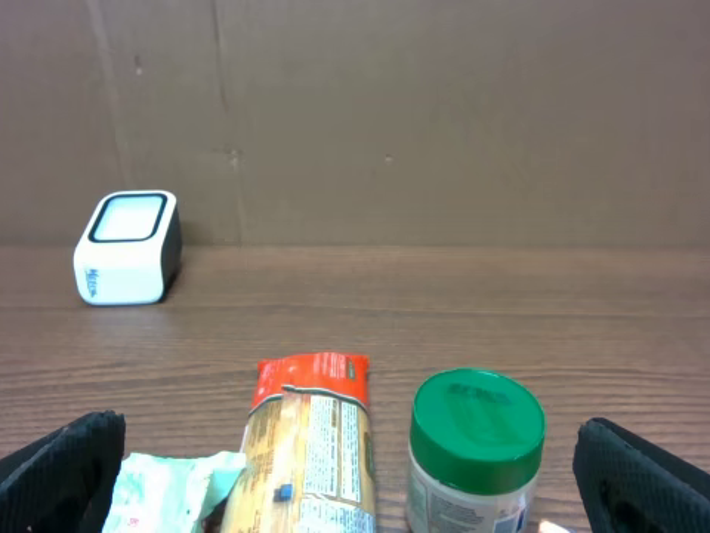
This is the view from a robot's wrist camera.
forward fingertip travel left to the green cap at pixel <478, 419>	11 cm
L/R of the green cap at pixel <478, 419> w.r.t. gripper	right
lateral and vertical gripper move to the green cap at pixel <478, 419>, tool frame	right: 6 cm, then down: 10 cm
